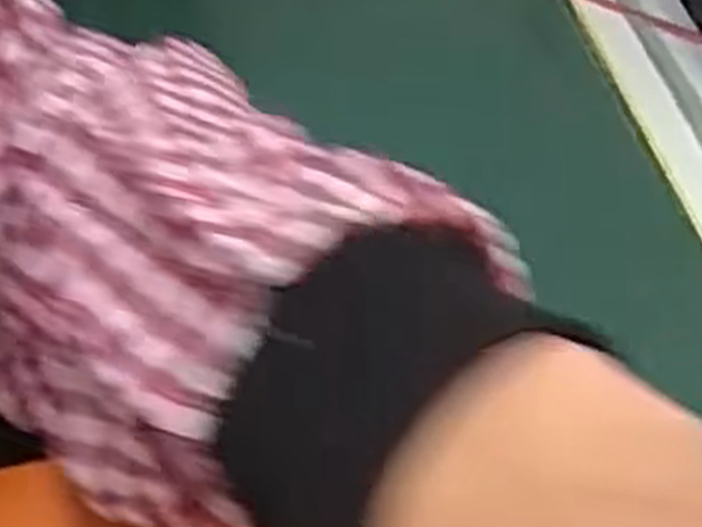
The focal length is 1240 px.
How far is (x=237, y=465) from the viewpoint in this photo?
23.8 centimetres

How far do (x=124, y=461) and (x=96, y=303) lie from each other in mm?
36

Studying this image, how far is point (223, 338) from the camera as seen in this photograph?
0.239 metres

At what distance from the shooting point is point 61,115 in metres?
0.281

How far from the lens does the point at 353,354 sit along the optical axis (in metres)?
0.226

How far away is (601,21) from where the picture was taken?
476 mm

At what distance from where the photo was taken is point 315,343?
0.749ft

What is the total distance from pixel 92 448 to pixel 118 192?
0.055 metres

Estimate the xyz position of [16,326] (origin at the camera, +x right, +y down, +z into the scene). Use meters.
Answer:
(-0.082, 0.015, 0.307)

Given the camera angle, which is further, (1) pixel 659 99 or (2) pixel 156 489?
(1) pixel 659 99

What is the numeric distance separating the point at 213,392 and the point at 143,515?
0.174 ft

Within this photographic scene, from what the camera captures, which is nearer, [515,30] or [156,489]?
[156,489]

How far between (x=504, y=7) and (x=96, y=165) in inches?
10.44

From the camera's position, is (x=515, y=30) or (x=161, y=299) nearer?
(x=161, y=299)

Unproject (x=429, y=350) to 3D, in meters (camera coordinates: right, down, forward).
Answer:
(0.014, 0.015, 0.226)

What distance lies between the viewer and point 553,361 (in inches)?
8.28

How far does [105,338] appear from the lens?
9.68 inches

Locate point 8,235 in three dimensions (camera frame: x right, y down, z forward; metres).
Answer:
(-0.081, -0.007, 0.296)

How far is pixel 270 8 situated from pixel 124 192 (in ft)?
0.914

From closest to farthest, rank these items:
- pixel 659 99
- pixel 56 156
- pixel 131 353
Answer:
pixel 131 353, pixel 56 156, pixel 659 99

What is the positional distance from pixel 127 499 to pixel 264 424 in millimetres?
58

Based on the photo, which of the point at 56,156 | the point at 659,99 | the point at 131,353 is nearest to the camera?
the point at 131,353
